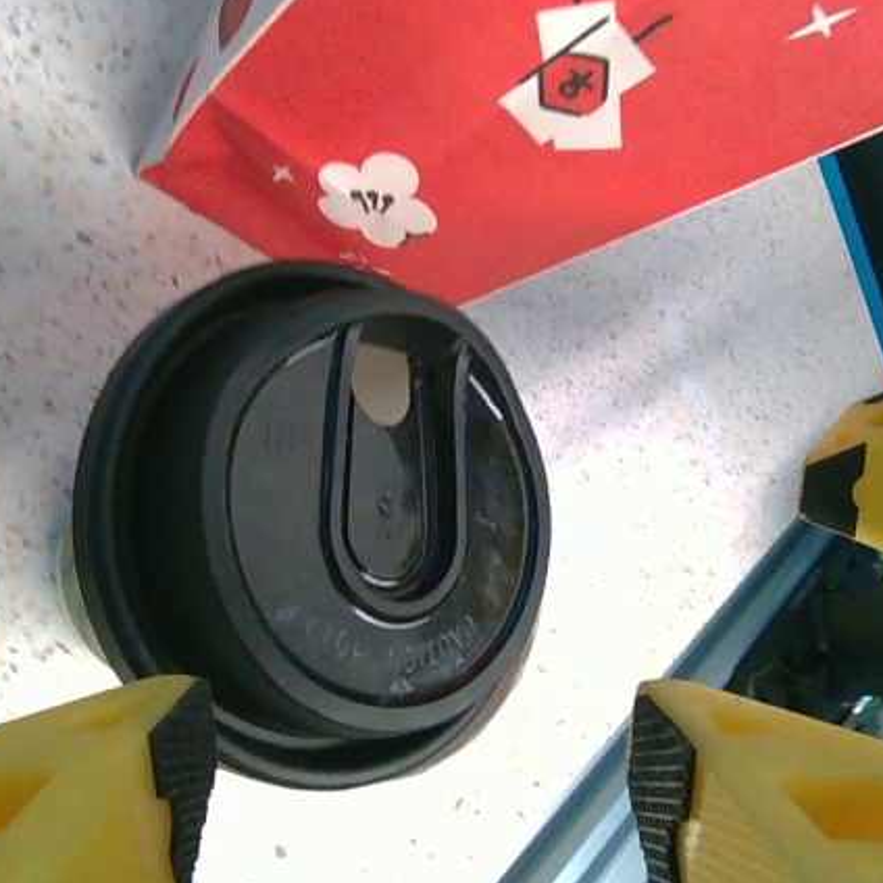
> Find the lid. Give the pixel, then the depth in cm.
313,517, 12 cm
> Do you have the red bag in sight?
yes
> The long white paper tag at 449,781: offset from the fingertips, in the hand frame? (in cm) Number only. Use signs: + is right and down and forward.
not in this picture
